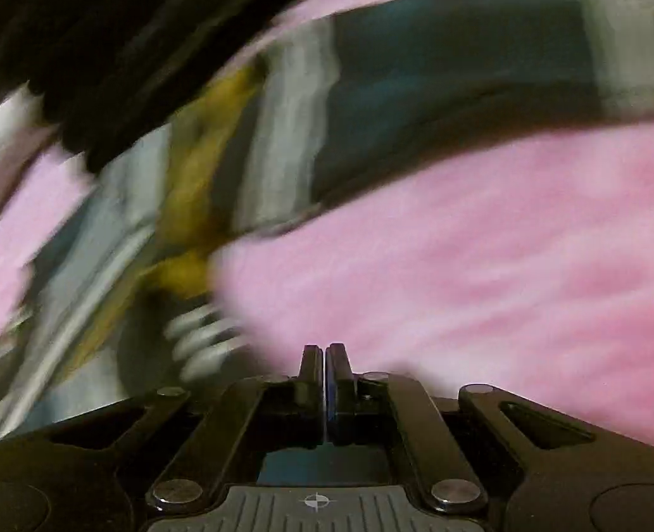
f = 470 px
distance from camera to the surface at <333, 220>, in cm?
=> 18.8 cm
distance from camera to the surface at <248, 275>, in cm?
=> 19.8 cm
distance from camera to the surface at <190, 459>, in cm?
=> 6.5 cm
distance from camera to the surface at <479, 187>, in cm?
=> 16.1 cm
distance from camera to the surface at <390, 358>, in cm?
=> 14.9 cm
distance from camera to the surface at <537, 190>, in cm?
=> 14.8 cm
